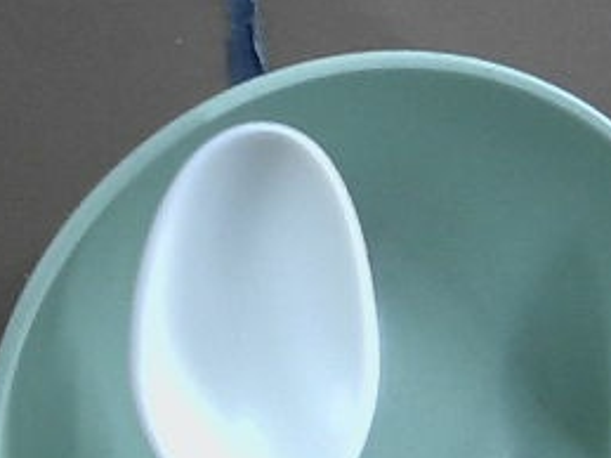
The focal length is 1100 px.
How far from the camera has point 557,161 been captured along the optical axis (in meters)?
0.200

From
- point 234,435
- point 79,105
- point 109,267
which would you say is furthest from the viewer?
point 79,105

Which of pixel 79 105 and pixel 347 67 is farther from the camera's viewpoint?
pixel 79 105

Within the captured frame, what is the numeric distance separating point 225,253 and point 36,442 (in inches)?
1.83

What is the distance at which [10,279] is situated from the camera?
22.1 cm

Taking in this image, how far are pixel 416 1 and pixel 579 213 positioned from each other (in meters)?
0.060

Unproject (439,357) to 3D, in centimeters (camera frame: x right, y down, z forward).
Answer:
(2.8, 2.7, 23.8)

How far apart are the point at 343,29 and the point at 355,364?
0.083 m

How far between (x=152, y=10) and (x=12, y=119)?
0.036 m

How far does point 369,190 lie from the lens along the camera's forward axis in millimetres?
223

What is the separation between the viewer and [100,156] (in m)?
0.223

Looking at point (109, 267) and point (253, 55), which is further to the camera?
point (253, 55)

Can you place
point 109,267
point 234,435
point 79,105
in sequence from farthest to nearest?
point 79,105 → point 109,267 → point 234,435

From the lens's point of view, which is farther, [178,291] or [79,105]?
[79,105]

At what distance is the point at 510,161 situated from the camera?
0.205 metres

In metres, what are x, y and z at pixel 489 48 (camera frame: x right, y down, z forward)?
(0.040, -0.039, 0.243)

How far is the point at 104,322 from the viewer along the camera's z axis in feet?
0.668

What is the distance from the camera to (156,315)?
6.97 inches

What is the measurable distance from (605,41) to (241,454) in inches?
5.27

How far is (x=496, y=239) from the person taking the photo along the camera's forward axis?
8.80 inches

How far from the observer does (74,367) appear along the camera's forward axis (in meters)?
0.200

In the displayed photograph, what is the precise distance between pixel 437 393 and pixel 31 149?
0.326 feet

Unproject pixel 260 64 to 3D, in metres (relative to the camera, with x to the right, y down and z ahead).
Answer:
(-0.009, -0.034, 0.229)
